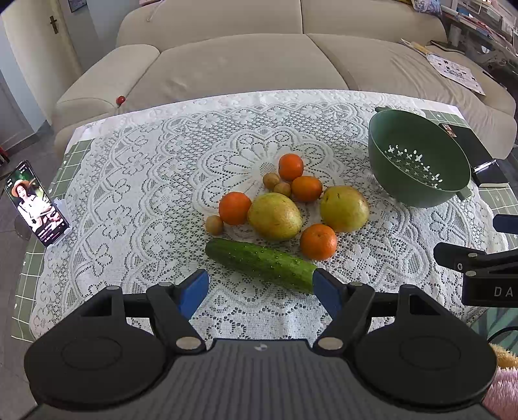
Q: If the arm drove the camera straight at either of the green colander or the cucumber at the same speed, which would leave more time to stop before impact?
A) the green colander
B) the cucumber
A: A
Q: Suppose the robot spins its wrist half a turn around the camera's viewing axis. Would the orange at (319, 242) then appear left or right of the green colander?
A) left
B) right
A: B
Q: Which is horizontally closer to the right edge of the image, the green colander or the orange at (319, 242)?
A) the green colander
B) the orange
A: A
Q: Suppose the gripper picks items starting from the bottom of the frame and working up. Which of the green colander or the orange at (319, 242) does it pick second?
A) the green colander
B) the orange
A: A
